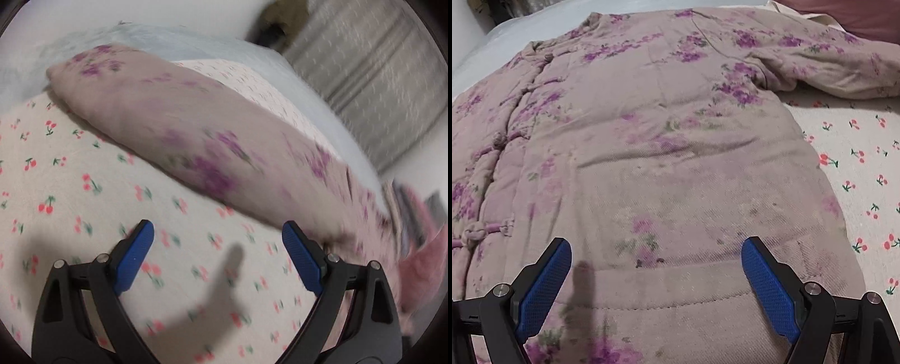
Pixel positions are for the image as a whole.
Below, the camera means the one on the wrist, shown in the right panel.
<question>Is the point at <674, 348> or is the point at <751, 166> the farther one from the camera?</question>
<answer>The point at <751, 166>, by depth.</answer>
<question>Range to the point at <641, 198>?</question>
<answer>Roughly 14.6 cm.</answer>
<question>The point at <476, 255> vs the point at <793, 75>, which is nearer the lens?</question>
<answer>The point at <476, 255> is closer to the camera.</answer>
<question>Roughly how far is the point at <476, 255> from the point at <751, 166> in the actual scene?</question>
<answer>Approximately 22.3 cm.</answer>
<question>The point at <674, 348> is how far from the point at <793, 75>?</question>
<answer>I'd say 23.0 cm.</answer>
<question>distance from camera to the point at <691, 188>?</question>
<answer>Around 14.5 cm.</answer>
